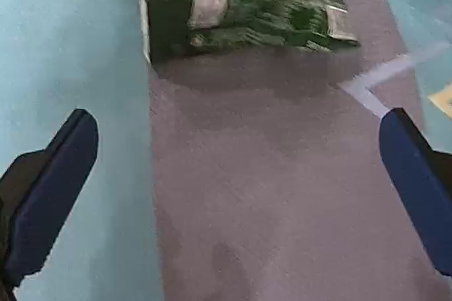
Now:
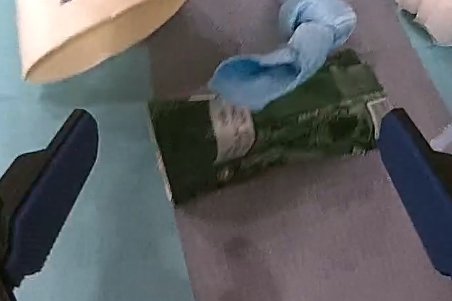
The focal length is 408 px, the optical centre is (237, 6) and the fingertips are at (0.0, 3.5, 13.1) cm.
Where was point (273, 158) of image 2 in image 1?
[241, 37]
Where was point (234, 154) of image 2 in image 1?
[207, 20]
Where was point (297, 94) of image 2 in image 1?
out of view
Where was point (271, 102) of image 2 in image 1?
out of view
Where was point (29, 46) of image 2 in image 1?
out of view
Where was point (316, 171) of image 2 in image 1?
[277, 59]
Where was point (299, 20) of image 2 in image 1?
out of view
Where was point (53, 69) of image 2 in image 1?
out of view
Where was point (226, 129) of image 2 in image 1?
out of view
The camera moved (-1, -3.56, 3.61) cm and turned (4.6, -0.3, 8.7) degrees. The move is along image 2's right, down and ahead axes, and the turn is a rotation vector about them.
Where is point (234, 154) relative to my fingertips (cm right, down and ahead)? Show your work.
Match in image 1: (207, 20)
Lens distortion: small
Corrected for the turn = (207, 20) rotated by (-4.6, 0.3, -8.7) degrees = (214, 57)
Parallax in y = 57 − 154 = -97 px
Pixels from centre = 57 − 6 = 51 px
Depth = (focal length × move down − pixels from centre × move ahead) / parallax = (408 × (-3.56) − 51 × 3.61) / (-97) = (-1452.48 − 184.11) / (-97) = -1636.59 / (-97) = 16.9 cm
Right of the camera ≈ -0.1 cm
Down from the camera ≈ 6.4 cm
Offset = (right, down, depth) − fingertips = (-0.1, 6.4, 16.9) − (0.0, 3.5, 13.1) = (-0.1, 2.9, 3.8) cm
Would the fingertips close on that exact spot? no
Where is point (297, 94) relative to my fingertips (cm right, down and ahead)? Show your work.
Match in image 1: out of view, so can't triangulate
Estimated depth ≈ 17.5 cm
Right of the camera ≈ 2.7 cm
Down from the camera ≈ 3.9 cm
Offset = (right, down, depth) − fingertips = (2.7, 3.9, 17.5) − (0.0, 3.5, 13.1) = (2.7, 0.4, 4.4) cm
Would the fingertips close on that exact spot? no
